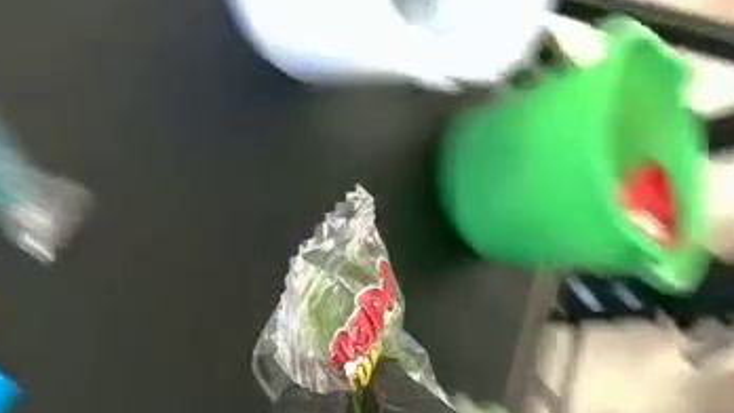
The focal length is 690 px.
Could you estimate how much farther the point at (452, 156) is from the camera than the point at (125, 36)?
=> approx. 161 millimeters
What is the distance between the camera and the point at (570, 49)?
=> approx. 636 millimeters
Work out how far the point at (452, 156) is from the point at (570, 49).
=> approx. 209 millimeters
